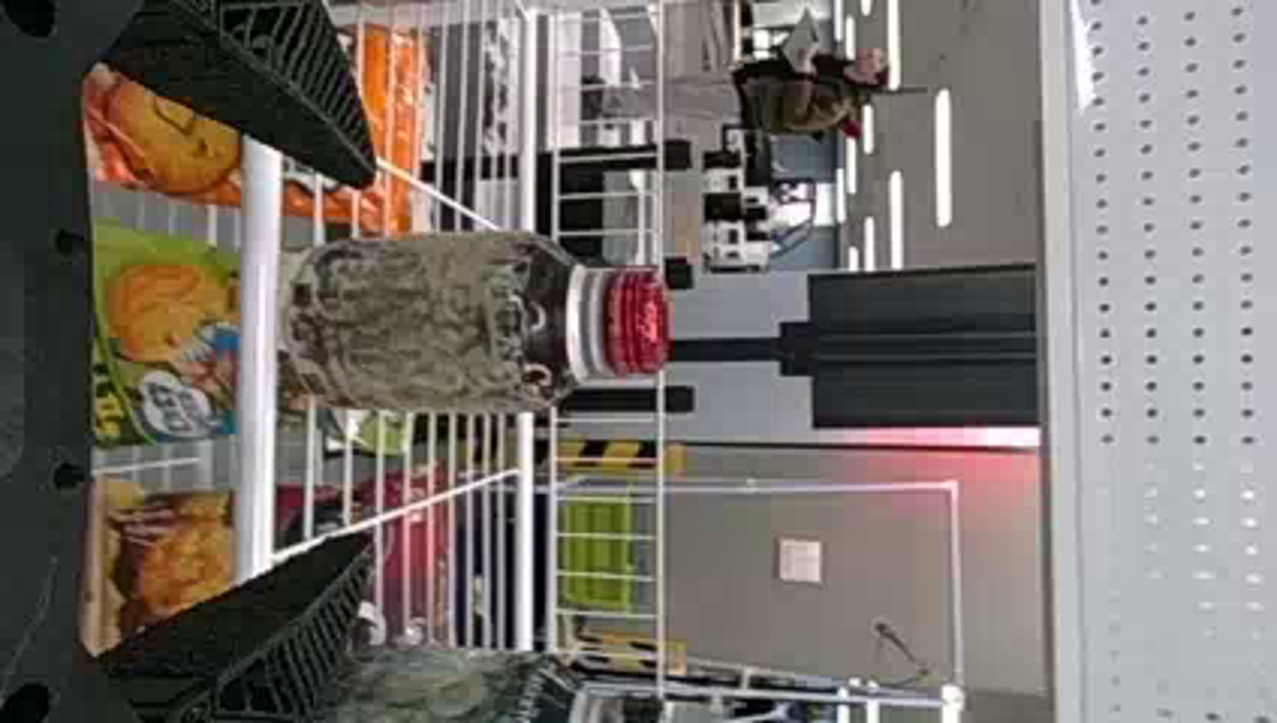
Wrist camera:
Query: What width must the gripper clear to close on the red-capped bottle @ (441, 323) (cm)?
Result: 6.2 cm
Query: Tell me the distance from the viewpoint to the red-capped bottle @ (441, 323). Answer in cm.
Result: 21.4 cm
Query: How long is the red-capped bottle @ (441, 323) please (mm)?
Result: 134 mm
